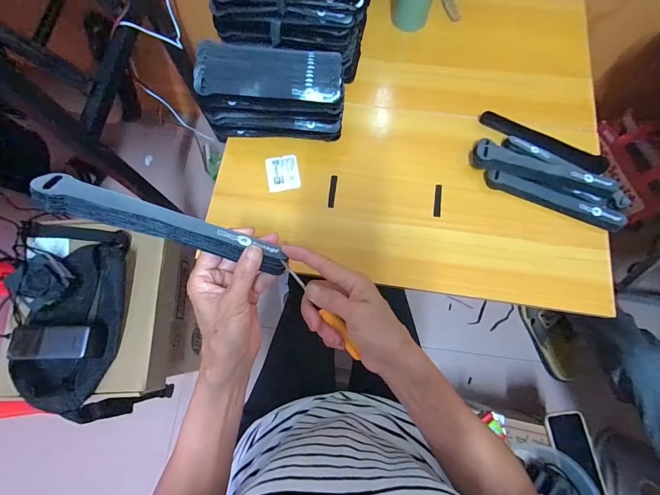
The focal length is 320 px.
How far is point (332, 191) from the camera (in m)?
0.490
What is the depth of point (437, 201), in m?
0.483
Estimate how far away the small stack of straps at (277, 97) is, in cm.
48.3
